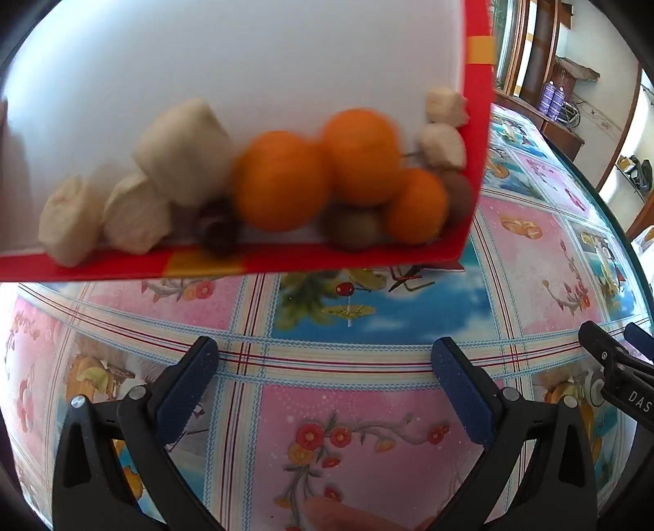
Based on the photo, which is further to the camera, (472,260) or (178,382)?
(472,260)

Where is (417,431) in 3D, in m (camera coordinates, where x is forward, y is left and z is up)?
(0.088, -0.041, -0.071)

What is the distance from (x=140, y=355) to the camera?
0.10 meters

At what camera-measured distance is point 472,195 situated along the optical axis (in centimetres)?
10.6

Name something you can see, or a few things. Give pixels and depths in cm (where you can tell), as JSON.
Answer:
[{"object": "tilted red box lid", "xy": [254, 262]}, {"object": "patterned tablecloth", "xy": [368, 429], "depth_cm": 9.0}, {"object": "brown kiwi-like fruit", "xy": [354, 229], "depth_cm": 9.8}]

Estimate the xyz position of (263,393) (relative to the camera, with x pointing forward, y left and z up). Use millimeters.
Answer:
(100, 27, -55)

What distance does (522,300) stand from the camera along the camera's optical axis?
12.5 cm

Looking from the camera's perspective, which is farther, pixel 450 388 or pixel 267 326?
pixel 267 326

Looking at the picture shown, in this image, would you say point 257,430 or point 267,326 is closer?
point 257,430

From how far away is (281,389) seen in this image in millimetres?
101

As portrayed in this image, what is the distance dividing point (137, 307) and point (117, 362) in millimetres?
37

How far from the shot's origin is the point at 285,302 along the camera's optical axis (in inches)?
5.00

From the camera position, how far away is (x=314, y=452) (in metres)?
0.09

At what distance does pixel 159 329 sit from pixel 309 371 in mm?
85

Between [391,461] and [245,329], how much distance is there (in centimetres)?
9.3

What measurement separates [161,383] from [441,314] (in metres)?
0.13

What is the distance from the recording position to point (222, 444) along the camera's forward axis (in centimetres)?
8.4

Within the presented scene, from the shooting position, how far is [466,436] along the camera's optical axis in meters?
0.08
